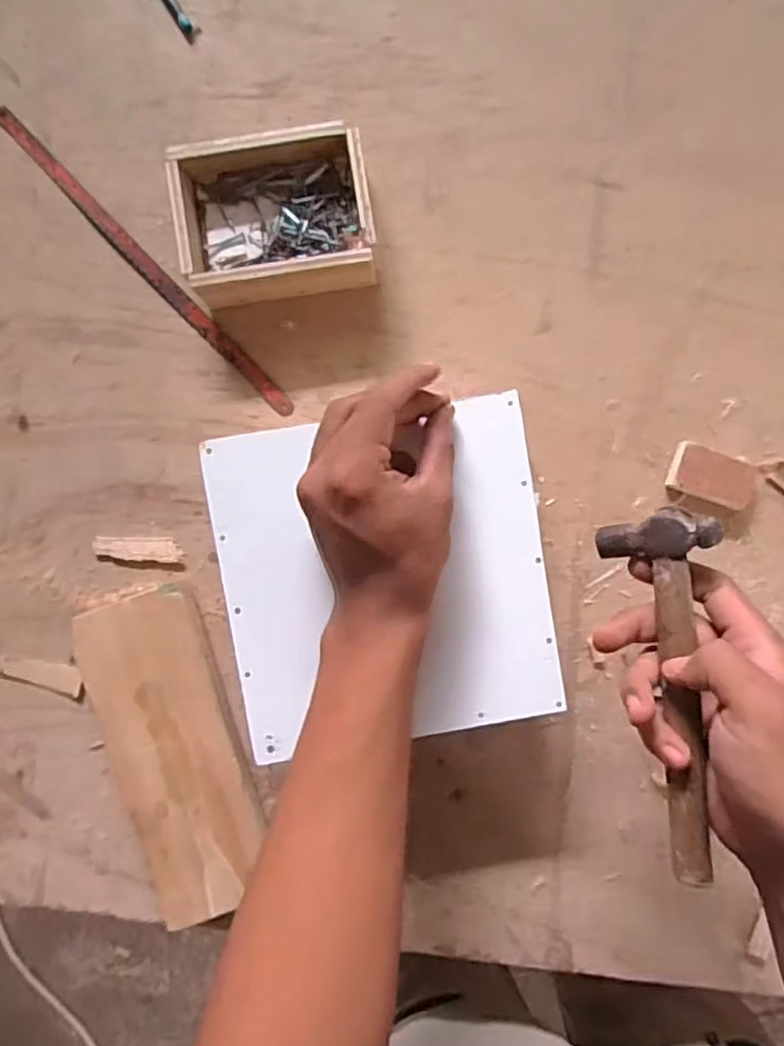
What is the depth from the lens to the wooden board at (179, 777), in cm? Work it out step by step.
Edge pixels: (124, 594), (228, 913)
Physical size across the line of sight: about 23.5 cm
Apparent size = sqrt((228 - 124)^2 + (913 - 594)^2) = 336 px
Focal length: about 640 px
Distance from the camera = focal length * physical size / apparent size = 640 * 23.5 / 336 = 44.8 cm
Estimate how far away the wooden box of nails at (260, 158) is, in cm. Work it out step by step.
Edge pixels: (174, 234), (371, 203)
Physical size across the line of sight: about 13.6 cm
Apparent size = sqrt((371 - 174)^2 + (234 - 203)^2) = 199 px
Distance from the camera = focal length * physical size / apparent size = 640 * 13.6 / 199 = 43.7 cm
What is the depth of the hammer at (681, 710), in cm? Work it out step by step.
Edge pixels: (621, 524), (709, 884)
Physical size across the line of sight: about 19.3 cm
Apparent size = sqrt((709 - 621)^2 + (884 - 524)^2) = 371 px
Distance from the camera = focal length * physical size / apparent size = 640 * 19.3 / 371 = 33.3 cm
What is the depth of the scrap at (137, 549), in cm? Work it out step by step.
Edge pixels: (93, 551), (183, 551)
Physical size across the line of sight: about 6.4 cm
Apparent size = 183 - 93 = 90 px
Distance from the camera = focal length * physical size / apparent size = 640 * 6.4 / 90 = 45.5 cm
